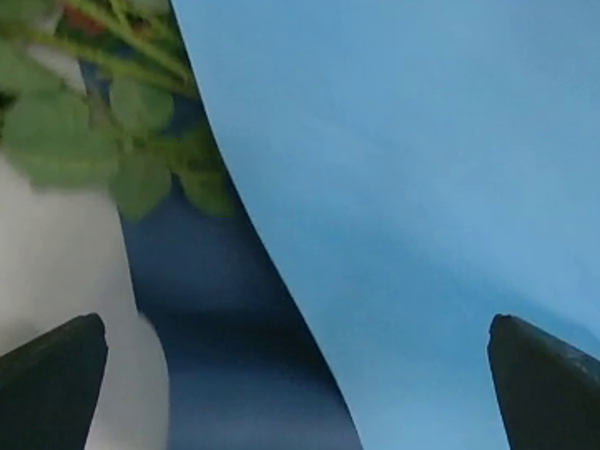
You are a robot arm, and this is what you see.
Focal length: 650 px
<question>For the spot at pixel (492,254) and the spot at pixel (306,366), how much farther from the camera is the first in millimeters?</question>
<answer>Something like 48 millimetres.</answer>
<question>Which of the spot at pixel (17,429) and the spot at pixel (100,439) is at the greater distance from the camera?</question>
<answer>The spot at pixel (100,439).</answer>
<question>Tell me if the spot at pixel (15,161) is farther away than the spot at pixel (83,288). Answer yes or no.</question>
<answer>no</answer>
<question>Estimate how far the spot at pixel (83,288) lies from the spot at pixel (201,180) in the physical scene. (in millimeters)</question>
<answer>97 millimetres</answer>
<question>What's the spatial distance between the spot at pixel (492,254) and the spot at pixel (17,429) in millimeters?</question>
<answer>About 273 millimetres.</answer>
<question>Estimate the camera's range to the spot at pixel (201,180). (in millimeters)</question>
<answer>I'd say 327 millimetres.</answer>
